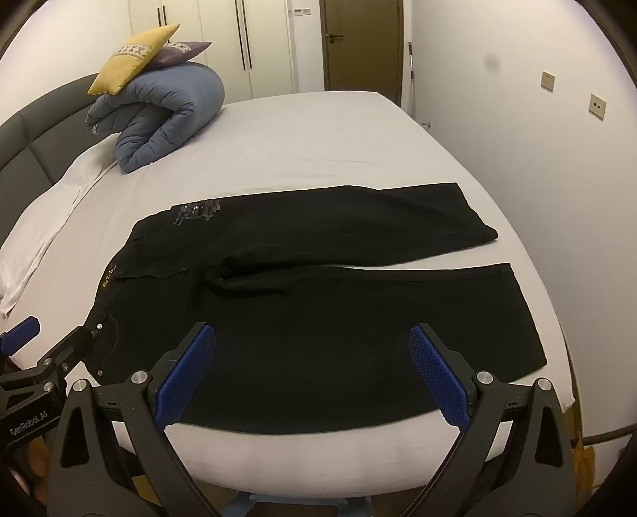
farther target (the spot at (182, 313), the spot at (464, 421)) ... The spot at (182, 313).
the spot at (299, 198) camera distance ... 0.551 m.
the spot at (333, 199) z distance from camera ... 0.538 m.
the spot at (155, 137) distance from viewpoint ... 0.842 m.
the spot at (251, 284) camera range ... 0.401 m.
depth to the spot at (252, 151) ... 0.798 m.
